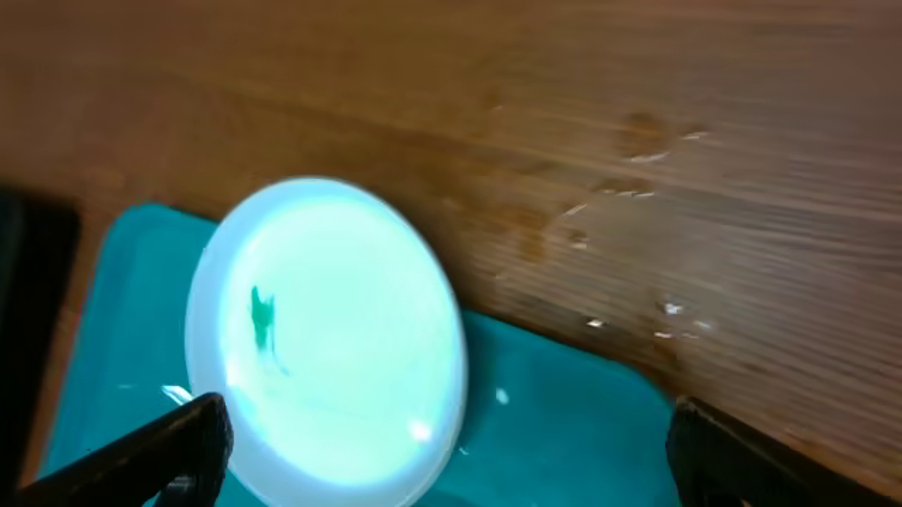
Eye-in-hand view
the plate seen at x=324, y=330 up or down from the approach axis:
down
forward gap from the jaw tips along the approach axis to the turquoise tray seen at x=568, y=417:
99 millimeters
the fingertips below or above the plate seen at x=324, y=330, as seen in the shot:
below
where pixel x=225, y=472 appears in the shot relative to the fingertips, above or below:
below
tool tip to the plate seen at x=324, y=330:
193 millimeters
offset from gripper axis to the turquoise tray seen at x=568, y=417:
right: 59 millimeters and down: 97 millimeters
